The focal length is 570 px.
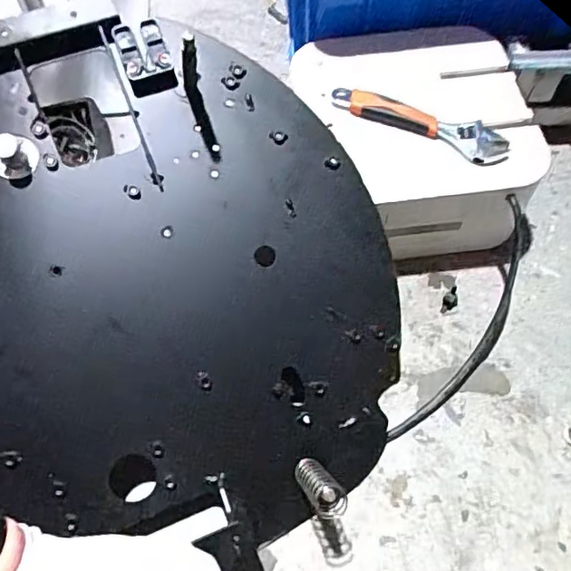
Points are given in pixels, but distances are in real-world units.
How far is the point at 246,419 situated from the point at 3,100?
0.354 metres

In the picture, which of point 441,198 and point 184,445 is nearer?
point 184,445

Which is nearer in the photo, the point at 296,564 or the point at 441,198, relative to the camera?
the point at 296,564

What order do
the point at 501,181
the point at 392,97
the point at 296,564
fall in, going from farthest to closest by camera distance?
the point at 392,97
the point at 501,181
the point at 296,564

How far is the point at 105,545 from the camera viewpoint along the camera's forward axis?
35.8 cm

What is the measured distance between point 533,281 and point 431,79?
9.73 inches

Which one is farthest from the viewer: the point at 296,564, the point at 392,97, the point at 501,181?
the point at 392,97

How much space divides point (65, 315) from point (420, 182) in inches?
13.74

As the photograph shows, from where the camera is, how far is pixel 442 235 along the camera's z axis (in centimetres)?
60.9

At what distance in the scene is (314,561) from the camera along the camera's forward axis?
494mm

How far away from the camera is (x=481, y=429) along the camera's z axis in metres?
0.548

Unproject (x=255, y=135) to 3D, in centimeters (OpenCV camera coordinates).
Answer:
(-2.8, -14.1, 53.6)

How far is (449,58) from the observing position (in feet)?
2.119

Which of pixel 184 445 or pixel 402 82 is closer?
pixel 184 445

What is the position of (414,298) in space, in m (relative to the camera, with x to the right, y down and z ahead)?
(0.140, 0.014, 0.620)

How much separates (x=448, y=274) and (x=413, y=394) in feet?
0.492

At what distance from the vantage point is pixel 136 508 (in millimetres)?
484

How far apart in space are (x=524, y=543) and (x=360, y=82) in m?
0.479

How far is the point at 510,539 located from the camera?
0.499 metres

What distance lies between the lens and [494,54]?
646mm

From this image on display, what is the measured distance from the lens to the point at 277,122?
536 mm

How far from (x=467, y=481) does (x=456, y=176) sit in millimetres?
289

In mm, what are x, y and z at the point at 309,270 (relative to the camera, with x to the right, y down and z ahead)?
(22, -14, 533)
